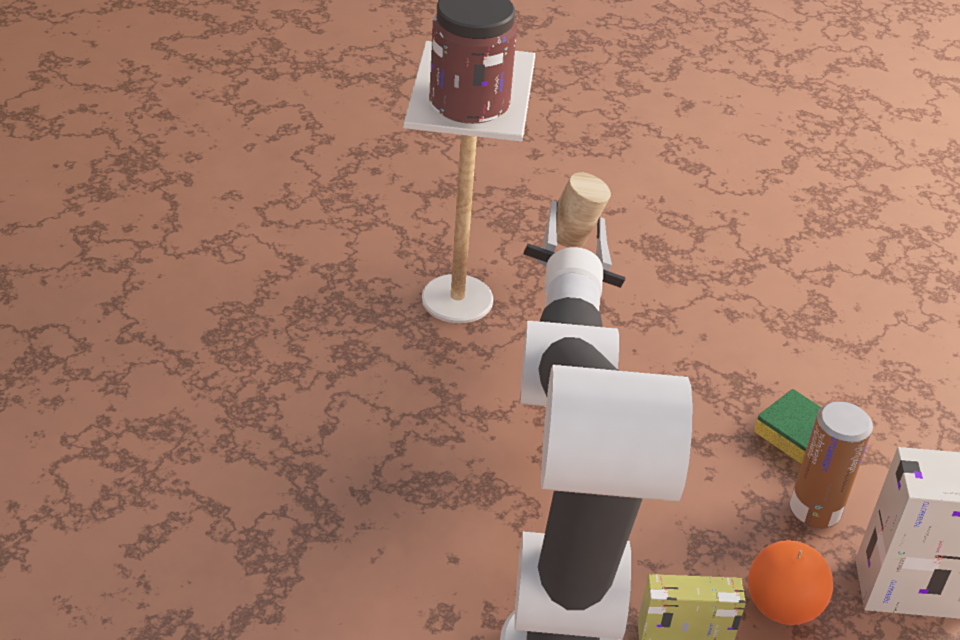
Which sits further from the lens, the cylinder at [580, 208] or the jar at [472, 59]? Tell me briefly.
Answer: The cylinder is more distant.
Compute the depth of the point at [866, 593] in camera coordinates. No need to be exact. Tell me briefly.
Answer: That's 1.3 meters.
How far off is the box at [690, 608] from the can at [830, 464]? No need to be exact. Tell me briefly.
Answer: I'd say 0.2 meters.
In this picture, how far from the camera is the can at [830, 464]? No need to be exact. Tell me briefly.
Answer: Approximately 1.4 meters.
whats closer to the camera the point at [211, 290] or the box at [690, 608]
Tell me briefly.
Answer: Looks like the box at [690, 608].
